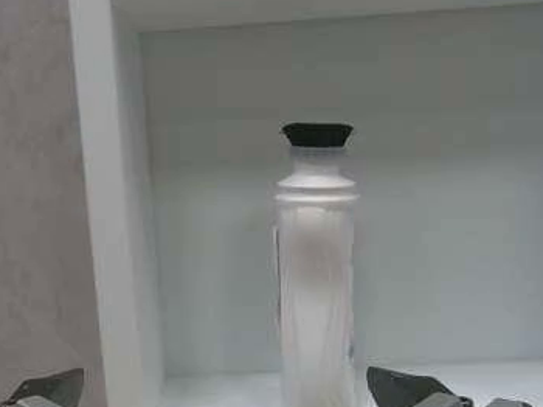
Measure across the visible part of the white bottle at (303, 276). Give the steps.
Physical size ≈ 3.5 cm
Edges: (278, 276), (352, 276)
Size in the image = 352 − 278 = 74 px
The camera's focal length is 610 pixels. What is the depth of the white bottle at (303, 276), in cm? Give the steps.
Depth = focal length × physical size ÷ size in the image = 610 × 3.5 ÷ 74 = 28.9 cm
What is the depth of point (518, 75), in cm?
33.7
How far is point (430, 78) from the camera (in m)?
0.340
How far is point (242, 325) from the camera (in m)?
0.369
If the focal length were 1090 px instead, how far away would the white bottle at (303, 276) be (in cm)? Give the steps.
Depth = focal length × physical size ÷ size in the image = 1090 × 3.5 ÷ 74 = 51.6 cm
